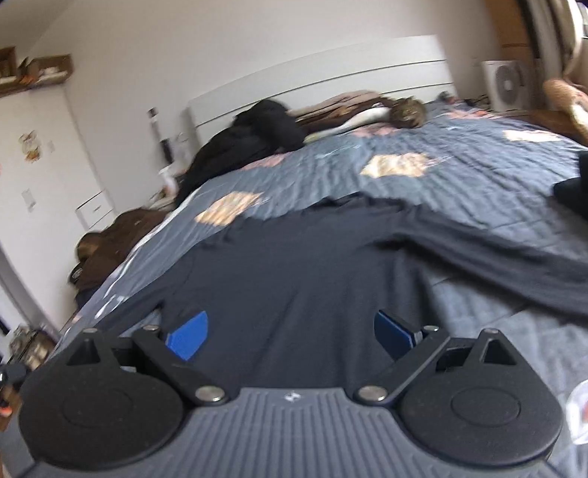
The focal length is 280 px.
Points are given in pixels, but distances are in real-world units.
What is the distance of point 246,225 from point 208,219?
0.21 m

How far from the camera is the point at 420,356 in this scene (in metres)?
0.07

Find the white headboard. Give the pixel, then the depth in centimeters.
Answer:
(333, 74), 146.1 centimeters

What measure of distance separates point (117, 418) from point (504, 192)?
0.62 metres

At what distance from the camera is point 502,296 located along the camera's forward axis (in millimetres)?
264

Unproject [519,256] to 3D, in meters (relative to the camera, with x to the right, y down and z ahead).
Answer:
(0.315, 0.021, 0.294)

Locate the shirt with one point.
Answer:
(295, 257)

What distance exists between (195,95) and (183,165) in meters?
0.53

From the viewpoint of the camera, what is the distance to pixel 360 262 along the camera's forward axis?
41.4 centimetres

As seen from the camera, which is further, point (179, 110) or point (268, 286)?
point (179, 110)

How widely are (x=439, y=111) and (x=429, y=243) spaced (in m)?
1.26

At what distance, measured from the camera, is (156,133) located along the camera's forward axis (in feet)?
5.88

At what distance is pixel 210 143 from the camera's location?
1492mm

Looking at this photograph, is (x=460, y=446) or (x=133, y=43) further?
(x=133, y=43)

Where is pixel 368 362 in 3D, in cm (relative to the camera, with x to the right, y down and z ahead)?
(7.8, 12.7, 26.0)

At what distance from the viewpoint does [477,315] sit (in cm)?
26.1

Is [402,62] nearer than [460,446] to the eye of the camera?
No

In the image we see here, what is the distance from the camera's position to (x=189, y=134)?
1.78 metres

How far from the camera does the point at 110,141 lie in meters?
1.82
